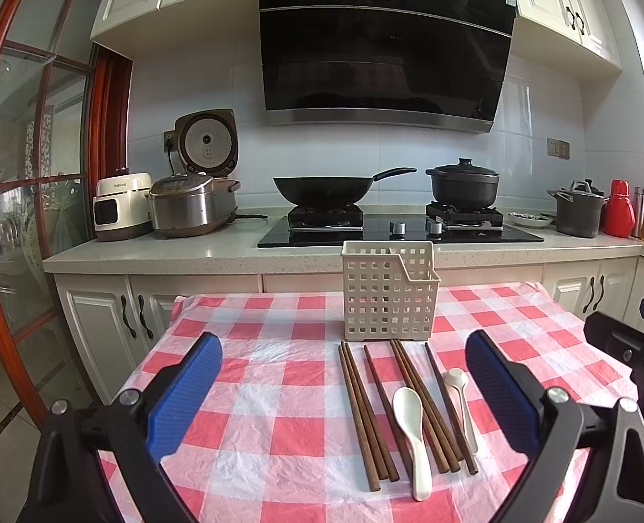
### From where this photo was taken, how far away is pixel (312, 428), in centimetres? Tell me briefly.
From the viewpoint of this photo, pixel (312, 428) is 29 centimetres away.

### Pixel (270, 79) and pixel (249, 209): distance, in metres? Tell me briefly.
Pixel (270, 79) and pixel (249, 209) sit about 0.54 metres from each other.

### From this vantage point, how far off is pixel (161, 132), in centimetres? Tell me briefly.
Looking through the camera, pixel (161, 132) is about 111 centimetres away.

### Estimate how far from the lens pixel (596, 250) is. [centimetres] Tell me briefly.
The camera is separated from pixel (596, 250) by 61 centimetres.

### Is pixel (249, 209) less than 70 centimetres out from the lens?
no

